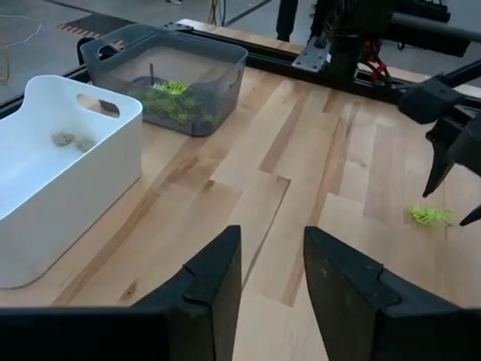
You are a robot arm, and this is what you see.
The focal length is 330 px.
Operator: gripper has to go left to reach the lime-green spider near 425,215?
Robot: No.
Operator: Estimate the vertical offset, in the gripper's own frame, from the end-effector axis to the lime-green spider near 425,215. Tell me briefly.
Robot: Go 10.2 cm down.
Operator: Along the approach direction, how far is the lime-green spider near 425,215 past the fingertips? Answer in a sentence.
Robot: For the fingertips to be even with the lime-green spider near 425,215, the arm must advance 23.3 cm.
